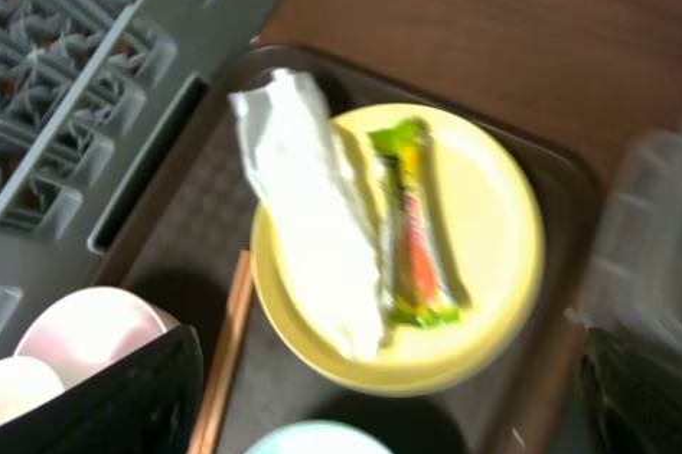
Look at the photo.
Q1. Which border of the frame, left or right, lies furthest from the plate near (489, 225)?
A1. left

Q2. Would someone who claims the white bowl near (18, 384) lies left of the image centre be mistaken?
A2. no

